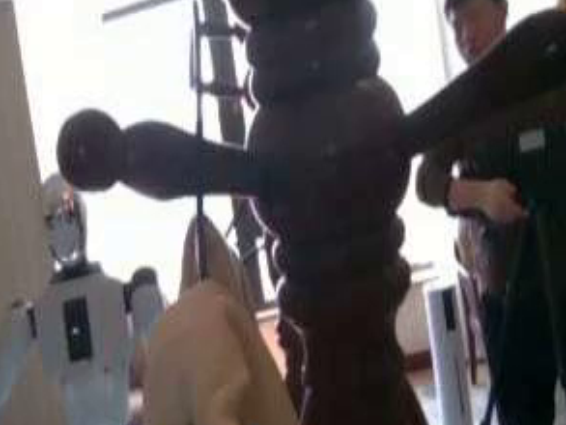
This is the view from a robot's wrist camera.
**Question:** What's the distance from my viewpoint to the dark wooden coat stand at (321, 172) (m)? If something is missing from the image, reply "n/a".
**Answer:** It's roughly 0.34 m from the lens.

